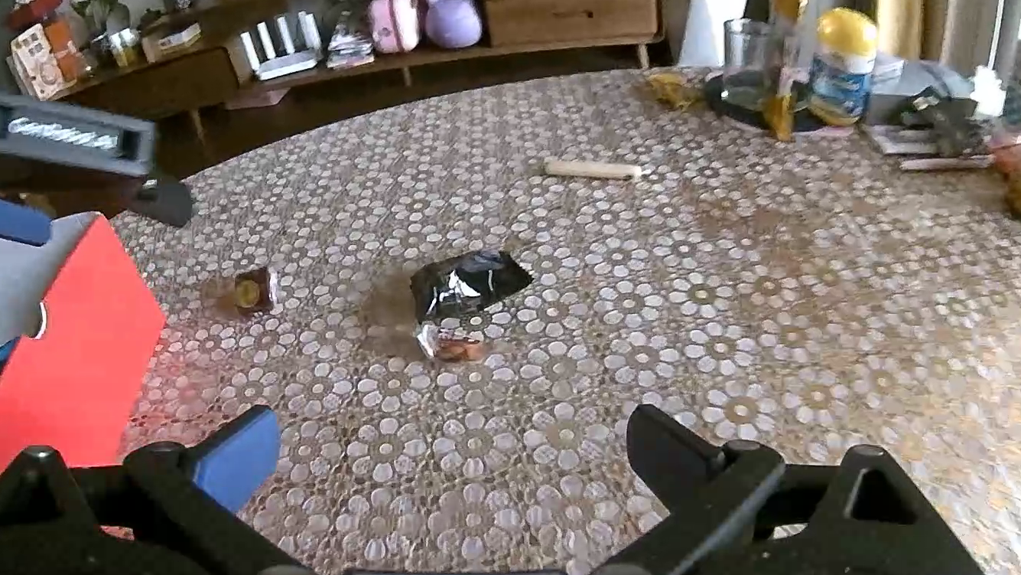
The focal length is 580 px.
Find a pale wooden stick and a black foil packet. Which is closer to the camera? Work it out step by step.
Pale wooden stick: at (590, 170), depth ~ 46.0 cm
Black foil packet: at (466, 281), depth ~ 35.5 cm
Depths: 35.5 < 46.0
Answer: black foil packet
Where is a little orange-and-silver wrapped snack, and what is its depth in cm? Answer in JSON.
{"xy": [453, 343], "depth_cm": 33.8}
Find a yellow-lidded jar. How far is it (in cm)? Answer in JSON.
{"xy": [842, 65], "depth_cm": 41.5}
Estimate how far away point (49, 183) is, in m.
0.150
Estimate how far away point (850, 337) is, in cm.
29.4
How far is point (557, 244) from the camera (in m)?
0.409
